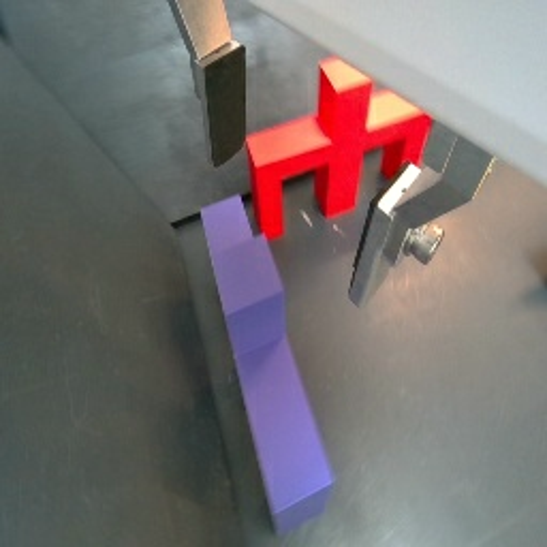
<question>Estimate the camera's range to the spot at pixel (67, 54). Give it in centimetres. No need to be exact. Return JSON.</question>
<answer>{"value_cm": 29}</answer>
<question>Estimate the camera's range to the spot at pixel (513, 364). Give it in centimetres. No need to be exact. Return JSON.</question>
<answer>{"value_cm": 24}</answer>
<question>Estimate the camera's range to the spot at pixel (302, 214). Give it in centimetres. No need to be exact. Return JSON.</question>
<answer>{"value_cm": 32}</answer>
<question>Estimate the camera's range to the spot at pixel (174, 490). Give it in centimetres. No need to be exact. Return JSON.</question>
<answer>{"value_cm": 18}</answer>
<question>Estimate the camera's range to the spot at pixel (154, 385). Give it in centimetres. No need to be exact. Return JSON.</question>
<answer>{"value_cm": 21}</answer>
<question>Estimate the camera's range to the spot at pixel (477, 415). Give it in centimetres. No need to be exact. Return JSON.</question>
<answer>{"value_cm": 23}</answer>
